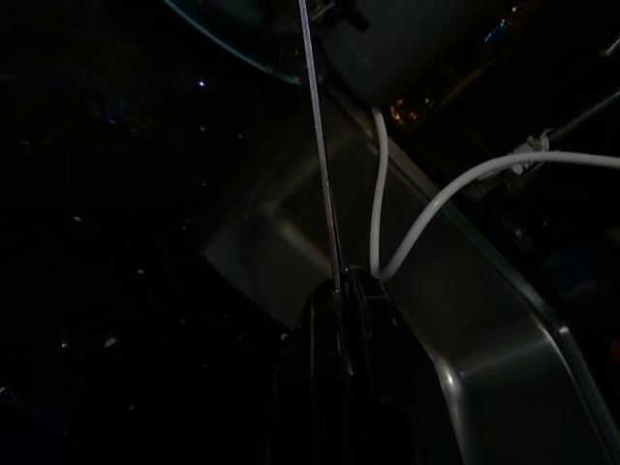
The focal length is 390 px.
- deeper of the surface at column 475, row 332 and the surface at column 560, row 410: The surface at column 475, row 332
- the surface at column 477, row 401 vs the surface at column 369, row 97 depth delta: 116 mm
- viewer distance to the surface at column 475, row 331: 599 mm
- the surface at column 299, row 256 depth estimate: 557 mm
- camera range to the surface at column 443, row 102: 512 mm
